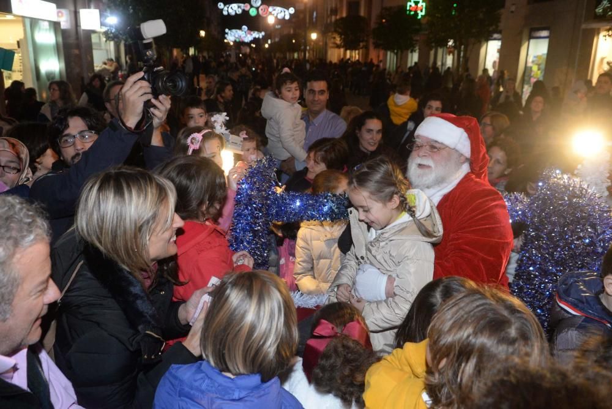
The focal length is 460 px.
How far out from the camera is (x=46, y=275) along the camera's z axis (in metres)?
1.63

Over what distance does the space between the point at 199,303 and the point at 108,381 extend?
61 cm

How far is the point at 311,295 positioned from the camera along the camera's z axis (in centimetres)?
384

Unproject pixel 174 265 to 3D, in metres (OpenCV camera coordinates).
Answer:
(-0.77, 0.35, 2.67)

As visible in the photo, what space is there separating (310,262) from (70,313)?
2.33 meters

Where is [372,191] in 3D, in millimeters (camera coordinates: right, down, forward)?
(432, -86, 2990)

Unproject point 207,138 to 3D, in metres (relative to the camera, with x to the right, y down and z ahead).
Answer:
(-0.90, -0.61, 4.19)

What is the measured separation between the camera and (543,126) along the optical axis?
8820mm

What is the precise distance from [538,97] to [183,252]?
27.1 ft

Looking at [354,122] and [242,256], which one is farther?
[354,122]

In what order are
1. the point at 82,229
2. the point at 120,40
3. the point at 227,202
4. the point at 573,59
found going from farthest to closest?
the point at 120,40
the point at 573,59
the point at 227,202
the point at 82,229

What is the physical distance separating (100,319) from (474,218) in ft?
7.74

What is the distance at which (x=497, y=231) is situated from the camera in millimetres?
3010

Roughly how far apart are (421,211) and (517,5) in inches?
873

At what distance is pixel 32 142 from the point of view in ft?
13.4

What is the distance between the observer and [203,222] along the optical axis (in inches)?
114

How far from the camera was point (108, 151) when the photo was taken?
259 centimetres

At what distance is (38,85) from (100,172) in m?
14.0

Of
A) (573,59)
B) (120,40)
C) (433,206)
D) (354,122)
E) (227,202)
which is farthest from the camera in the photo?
(120,40)

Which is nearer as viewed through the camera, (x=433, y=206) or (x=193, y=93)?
(x=433, y=206)

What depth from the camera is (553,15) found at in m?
18.6

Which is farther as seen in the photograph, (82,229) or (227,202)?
(227,202)

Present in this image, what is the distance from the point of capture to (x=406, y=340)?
7.64ft
